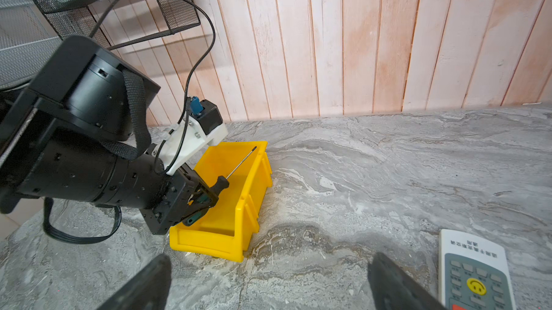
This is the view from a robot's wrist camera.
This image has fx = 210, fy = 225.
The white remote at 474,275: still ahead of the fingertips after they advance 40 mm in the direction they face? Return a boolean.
true
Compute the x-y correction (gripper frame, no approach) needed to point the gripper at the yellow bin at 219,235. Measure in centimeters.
left: 6.7 cm, down: 14.4 cm
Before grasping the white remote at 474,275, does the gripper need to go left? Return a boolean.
false
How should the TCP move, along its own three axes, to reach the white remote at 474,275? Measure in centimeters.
right: 21.5 cm, down: 12.0 cm, forward: 7.0 cm
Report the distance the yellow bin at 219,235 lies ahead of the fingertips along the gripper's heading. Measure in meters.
0.141 m
